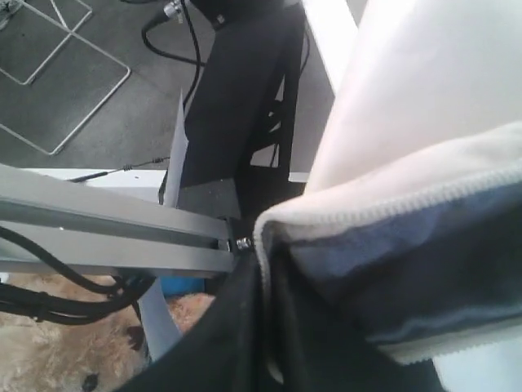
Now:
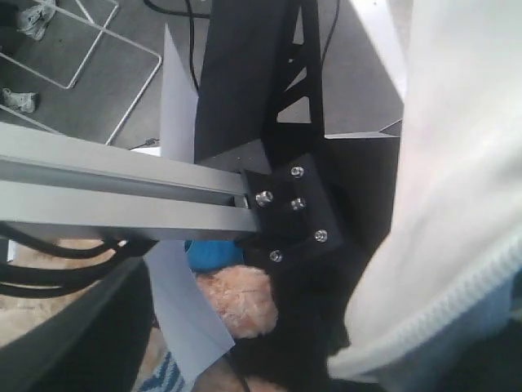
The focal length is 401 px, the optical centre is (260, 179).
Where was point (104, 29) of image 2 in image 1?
[73, 33]
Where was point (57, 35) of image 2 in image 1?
[20, 29]
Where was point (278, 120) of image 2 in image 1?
[251, 163]
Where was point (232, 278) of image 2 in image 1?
[194, 305]
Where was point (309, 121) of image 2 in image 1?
[277, 165]
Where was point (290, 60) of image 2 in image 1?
[270, 114]
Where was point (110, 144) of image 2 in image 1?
[63, 148]
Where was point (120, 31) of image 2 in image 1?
[90, 37]
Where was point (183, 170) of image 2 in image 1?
[183, 217]
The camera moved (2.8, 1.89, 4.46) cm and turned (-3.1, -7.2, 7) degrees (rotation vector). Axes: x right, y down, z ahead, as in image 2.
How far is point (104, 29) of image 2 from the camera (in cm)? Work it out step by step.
Same point in image 1: (73, 33)
Lens distortion: small
Without the rotation = (73, 33) rotated by (3.1, 7.2, -7) degrees = (111, 37)
Parallax in y = 37 − 29 = 8 px, too small to triangulate
Estimated depth ≈ 231.3 cm
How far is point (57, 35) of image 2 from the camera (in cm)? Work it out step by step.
Same point in image 1: (20, 29)
Lens distortion: small
Without the rotation = (20, 29) rotated by (3.1, 7.2, -7) degrees = (64, 41)
Parallax in x = 64 − 57 = 7 px, too small to triangulate
Estimated depth ≈ 267.4 cm
